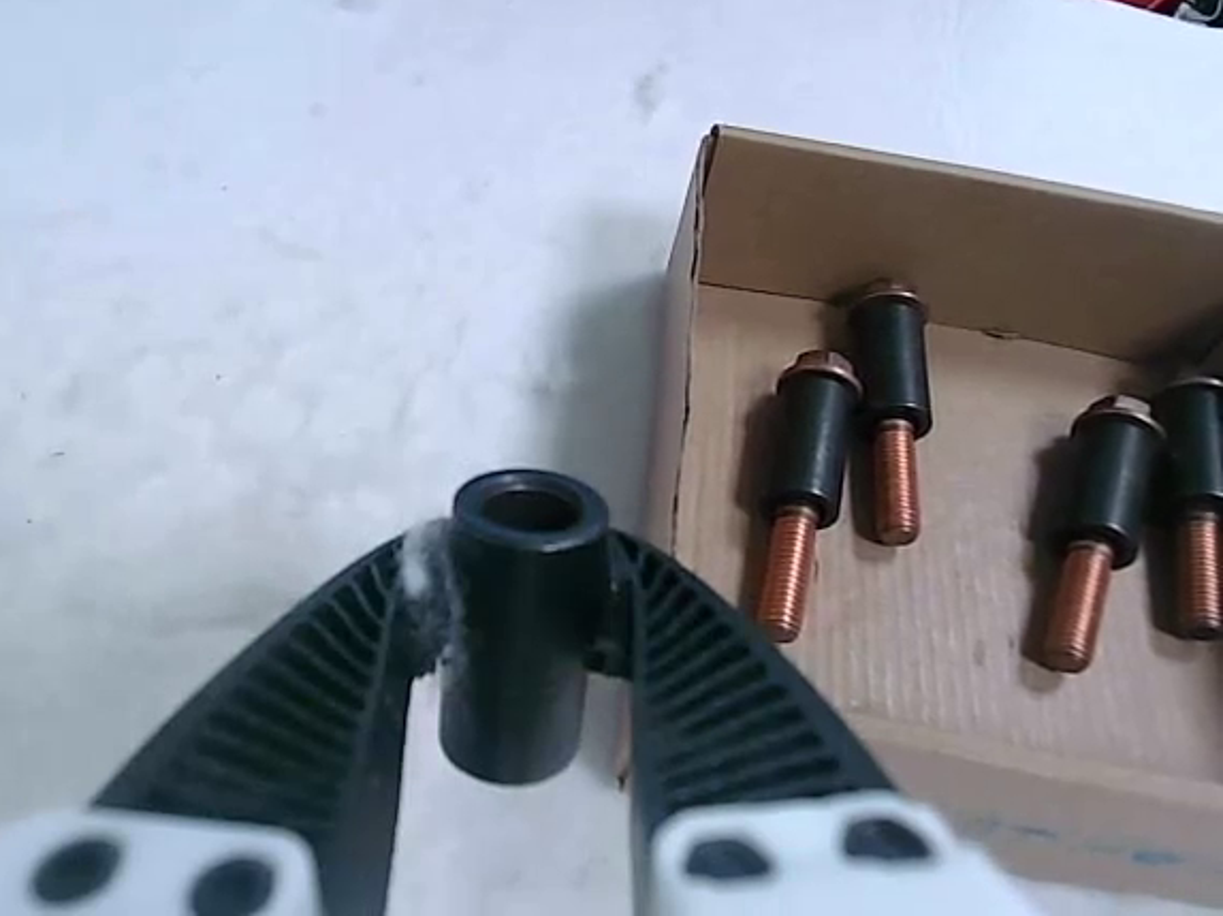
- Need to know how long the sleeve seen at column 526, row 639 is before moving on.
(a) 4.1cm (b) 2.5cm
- a
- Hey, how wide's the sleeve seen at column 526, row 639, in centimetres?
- 2.0cm.
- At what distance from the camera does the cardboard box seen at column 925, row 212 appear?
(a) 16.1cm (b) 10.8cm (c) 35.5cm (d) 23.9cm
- d
